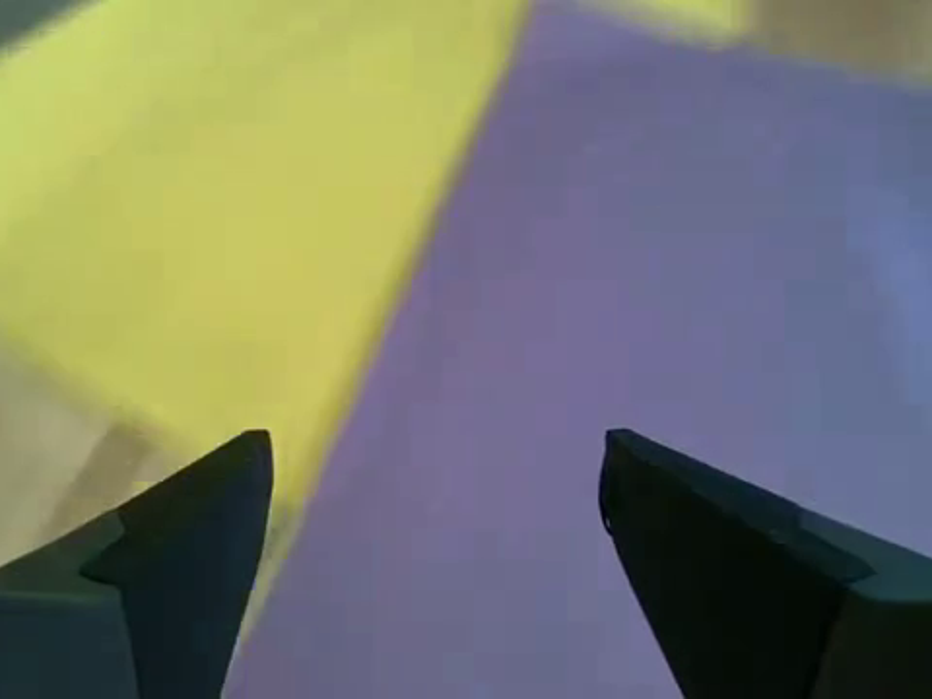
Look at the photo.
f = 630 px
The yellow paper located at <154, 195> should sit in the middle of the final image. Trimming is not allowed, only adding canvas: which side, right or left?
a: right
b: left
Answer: b
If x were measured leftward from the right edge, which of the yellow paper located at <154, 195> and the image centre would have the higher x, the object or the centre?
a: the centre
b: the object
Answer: b
